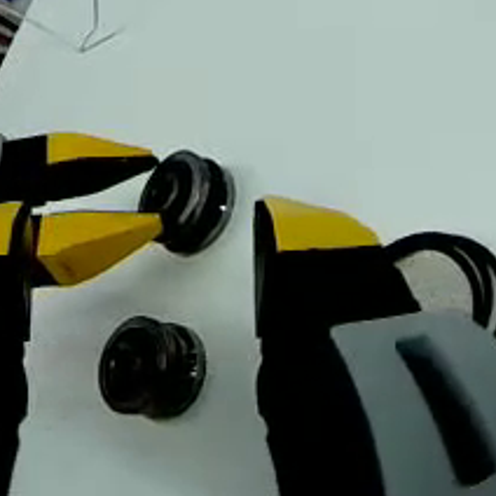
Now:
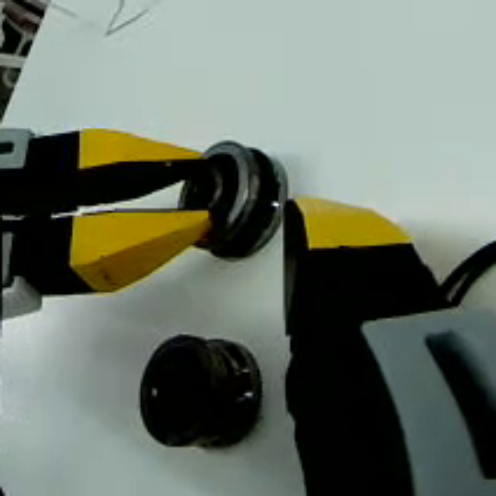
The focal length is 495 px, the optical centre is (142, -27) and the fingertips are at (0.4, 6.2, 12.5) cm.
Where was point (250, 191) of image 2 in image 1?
[201, 195]
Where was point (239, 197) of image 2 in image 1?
[191, 200]
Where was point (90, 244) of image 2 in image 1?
[55, 237]
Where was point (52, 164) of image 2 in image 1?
[23, 163]
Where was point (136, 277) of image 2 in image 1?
[98, 270]
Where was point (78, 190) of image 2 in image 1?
[45, 187]
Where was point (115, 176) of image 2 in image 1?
[78, 173]
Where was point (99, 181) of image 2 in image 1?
[63, 178]
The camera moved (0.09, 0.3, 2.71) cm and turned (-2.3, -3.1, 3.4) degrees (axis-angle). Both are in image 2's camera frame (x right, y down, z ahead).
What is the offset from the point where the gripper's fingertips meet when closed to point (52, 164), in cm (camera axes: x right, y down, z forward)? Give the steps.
Match in image 1: (23, 163)
Lens distortion: too large to triangulate
Depth ≈ 17.8 cm
Right of the camera ≈ -3.5 cm
Down from the camera ≈ 7.4 cm
Offset = (right, down, depth) − fingertips = (-3.5, 7.4, 17.8) − (0.4, 6.2, 12.5) = (-3.9, 1.2, 5.3) cm
Would closing now pinch that exact spot? no
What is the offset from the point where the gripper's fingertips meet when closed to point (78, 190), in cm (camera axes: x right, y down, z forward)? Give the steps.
Match in image 1: (45, 187)
Lens distortion: too large to triangulate
Depth ≈ 17.3 cm
Right of the camera ≈ -2.4 cm
Down from the camera ≈ 8.2 cm
Offset = (right, down, depth) − fingertips = (-2.4, 8.2, 17.3) − (0.4, 6.2, 12.5) = (-2.8, 2.0, 4.8) cm
Would closing now pinch that exact spot? no
